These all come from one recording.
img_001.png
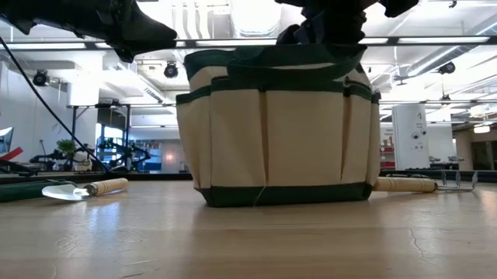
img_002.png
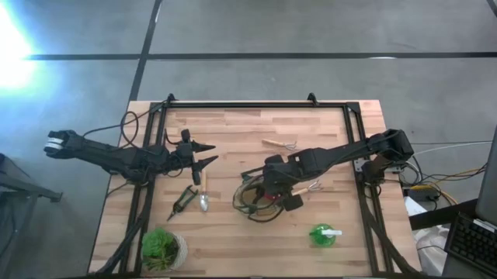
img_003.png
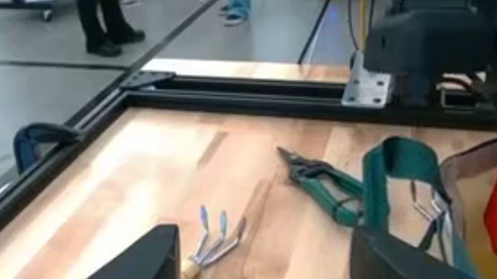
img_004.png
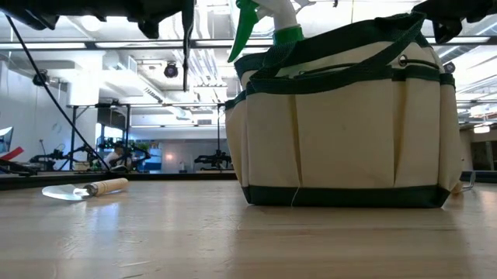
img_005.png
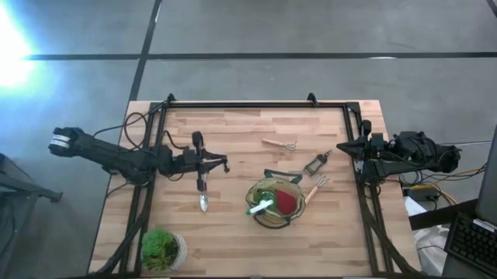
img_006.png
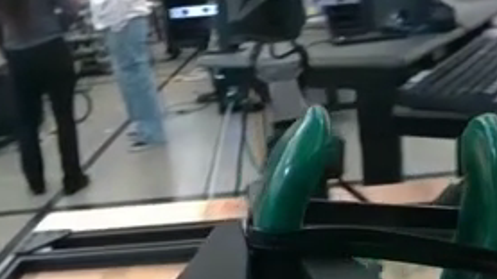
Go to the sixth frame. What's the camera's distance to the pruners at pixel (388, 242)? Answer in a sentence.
I'd estimate 0.098m.
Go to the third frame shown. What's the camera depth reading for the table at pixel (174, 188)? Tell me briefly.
Roughly 0.589m from the viewpoint.
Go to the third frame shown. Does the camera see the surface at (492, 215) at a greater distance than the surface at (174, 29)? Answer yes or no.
no
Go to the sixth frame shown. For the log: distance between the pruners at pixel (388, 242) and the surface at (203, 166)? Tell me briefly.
Roughly 3.437m.
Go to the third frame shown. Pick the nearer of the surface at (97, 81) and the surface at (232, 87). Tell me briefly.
The surface at (232, 87), I think.
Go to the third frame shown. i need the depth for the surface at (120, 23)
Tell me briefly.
Roughly 3.577m.
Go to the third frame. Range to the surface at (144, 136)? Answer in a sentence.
The camera is 0.693m from the surface at (144, 136).
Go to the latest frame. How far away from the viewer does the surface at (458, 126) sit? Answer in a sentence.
Its depth is about 0.894m.
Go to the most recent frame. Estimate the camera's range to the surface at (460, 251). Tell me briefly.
0.099m from the camera.
